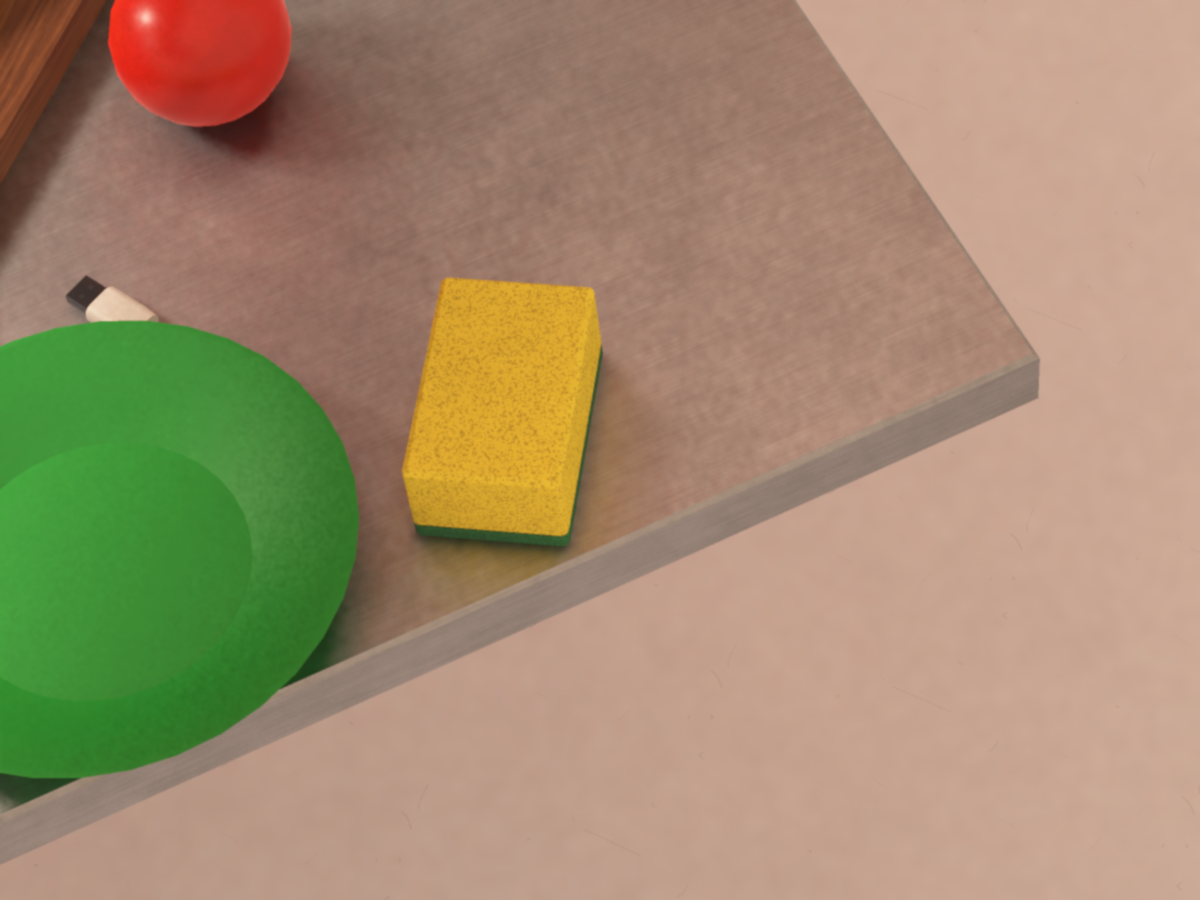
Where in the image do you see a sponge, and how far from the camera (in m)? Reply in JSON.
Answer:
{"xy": [504, 411], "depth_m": 1.251}

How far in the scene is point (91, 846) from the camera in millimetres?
1954

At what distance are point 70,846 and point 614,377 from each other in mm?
756

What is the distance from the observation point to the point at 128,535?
127.9cm

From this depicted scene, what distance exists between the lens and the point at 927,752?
1944 mm

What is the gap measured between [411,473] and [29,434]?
0.514 ft

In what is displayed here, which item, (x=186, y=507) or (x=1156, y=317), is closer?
(x=186, y=507)

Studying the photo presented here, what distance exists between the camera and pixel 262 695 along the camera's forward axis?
121.5cm

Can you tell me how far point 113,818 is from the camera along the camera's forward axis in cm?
196.3

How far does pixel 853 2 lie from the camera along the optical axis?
224.3 cm

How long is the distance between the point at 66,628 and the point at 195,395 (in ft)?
0.332

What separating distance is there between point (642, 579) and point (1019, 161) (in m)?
0.369

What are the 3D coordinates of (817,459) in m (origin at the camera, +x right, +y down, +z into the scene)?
(0.079, 0.003, 1.282)

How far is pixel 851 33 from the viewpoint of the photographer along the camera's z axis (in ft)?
7.314

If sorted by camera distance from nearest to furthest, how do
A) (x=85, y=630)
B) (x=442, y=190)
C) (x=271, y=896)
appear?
(x=85, y=630) → (x=442, y=190) → (x=271, y=896)

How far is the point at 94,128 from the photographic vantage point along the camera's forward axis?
4.562ft

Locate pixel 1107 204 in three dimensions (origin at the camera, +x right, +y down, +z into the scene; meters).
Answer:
(0.306, -0.148, 2.139)

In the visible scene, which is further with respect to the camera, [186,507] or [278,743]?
[278,743]
